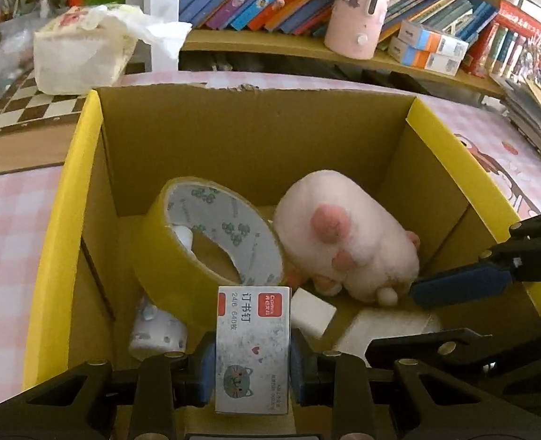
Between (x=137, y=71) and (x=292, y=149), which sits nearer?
(x=292, y=149)

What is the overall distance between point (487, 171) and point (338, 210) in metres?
0.377

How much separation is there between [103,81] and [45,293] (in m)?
0.287

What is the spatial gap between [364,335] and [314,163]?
134 millimetres

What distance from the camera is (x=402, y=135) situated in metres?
0.267

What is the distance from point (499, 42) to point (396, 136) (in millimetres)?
729

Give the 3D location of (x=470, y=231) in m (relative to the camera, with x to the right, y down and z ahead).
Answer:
(0.132, 0.005, 0.205)

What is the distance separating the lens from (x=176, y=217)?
0.232 meters

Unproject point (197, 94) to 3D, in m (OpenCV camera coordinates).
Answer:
(-0.046, -0.082, 0.213)

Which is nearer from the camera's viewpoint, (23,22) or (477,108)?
(23,22)

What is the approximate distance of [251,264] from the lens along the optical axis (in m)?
0.240

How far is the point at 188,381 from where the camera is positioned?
9.1cm

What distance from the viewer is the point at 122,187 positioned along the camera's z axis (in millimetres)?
247

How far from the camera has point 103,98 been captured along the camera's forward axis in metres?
0.196

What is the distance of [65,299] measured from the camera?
11.1 centimetres

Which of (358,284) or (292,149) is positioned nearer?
(358,284)

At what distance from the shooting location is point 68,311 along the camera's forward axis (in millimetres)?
111
